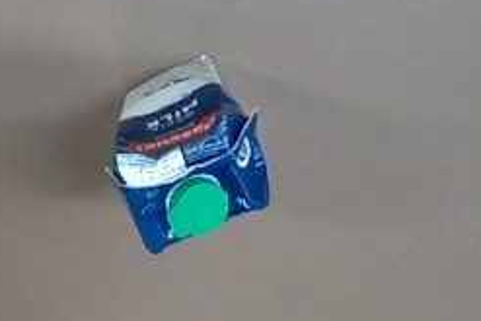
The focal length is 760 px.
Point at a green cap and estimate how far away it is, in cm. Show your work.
Position in the image: (197, 205)
Endpoints: (168, 210), (228, 200)
Apparent span = √((228 − 168)² + (210 − 200)²) = 61 px
Real span ≈ 3.2 cm
Distance = focal length × real span ÷ apparent span = 760 × 3.2 ÷ 61 = 39.9 cm
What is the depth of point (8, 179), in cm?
61.4
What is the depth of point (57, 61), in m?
0.594
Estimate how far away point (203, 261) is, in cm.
62.2
